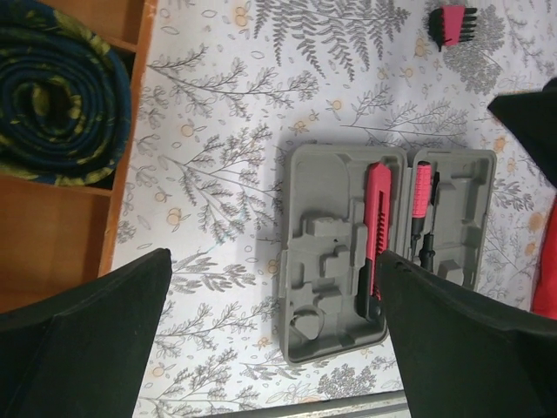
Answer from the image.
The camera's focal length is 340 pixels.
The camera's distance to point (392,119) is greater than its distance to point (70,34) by 6.3 inches.
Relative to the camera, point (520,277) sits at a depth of 18.7 inches.
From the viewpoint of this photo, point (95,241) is 9.5 inches away.
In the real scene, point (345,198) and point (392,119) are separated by 3.6 inches, point to point.
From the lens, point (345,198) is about 12.6 inches away.
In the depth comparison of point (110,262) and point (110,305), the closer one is point (110,305).
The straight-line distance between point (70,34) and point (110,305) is 6.0 inches.
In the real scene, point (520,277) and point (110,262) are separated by 20.6 inches, point to point.
